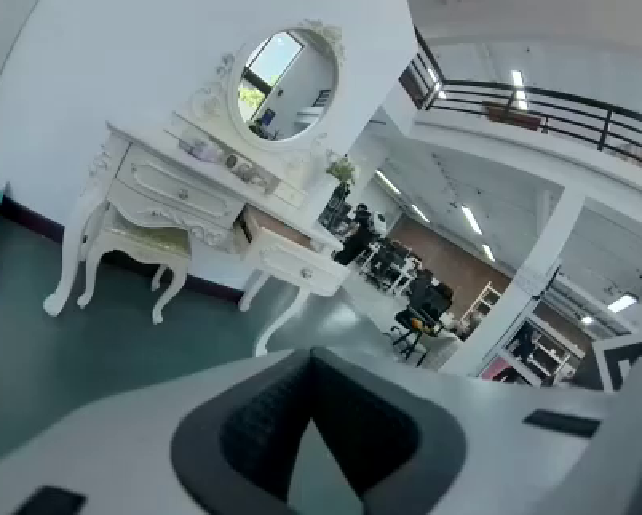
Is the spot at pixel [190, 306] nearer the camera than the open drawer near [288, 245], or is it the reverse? The closer one is the open drawer near [288, 245].
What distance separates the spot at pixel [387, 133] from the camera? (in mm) 3615 mm, roughly.
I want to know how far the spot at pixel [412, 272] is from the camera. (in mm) Approximately 5341 mm.
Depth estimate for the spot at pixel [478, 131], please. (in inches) Somewhere near 93 in.
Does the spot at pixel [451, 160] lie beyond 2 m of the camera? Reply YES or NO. YES
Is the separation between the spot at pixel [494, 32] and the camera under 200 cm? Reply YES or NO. NO
